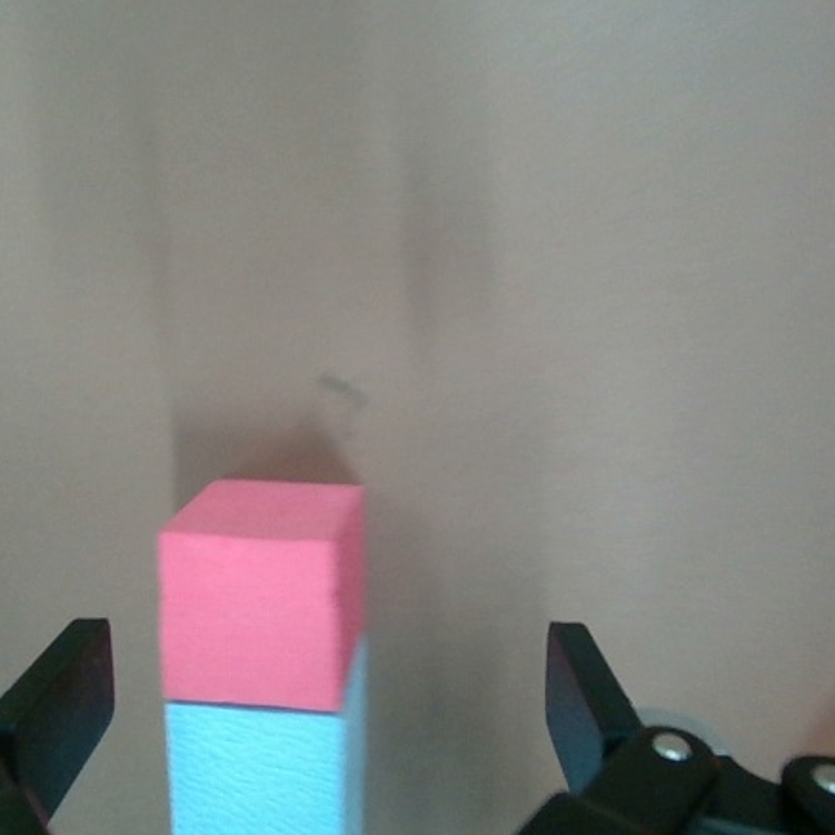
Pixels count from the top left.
which way to nudge the arm for the light blue block seen at (248, 769), left or right
Answer in a sentence.
In the photo, the light blue block seen at (248, 769) is found to the left of the gripper.
The light blue block seen at (248, 769) — depth, in centimeters? Answer in a sentence.
The photo places the light blue block seen at (248, 769) at a depth of 23.7 centimetres.
Lateral shift needed to align the end effector with the pink block seen at (262, 563), in centimeters? Answer in a sentence.
The TCP must translate sideways to align with the pink block seen at (262, 563), by 2.5 centimetres left.
